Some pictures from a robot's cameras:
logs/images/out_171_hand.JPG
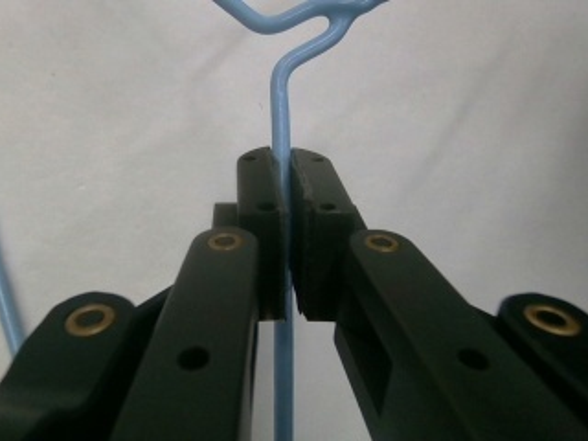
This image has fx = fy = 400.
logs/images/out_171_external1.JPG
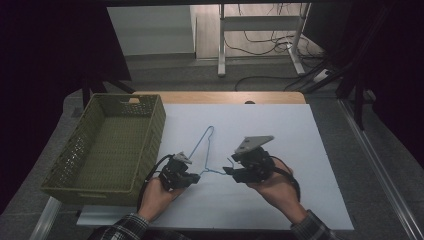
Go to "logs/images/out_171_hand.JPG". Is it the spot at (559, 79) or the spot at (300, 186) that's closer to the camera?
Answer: The spot at (300, 186)
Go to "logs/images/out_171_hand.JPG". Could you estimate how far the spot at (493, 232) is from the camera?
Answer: 17.3cm
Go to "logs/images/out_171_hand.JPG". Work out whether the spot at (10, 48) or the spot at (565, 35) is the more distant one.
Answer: The spot at (565, 35)
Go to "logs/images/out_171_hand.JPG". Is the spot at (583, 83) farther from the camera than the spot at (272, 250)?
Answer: Yes
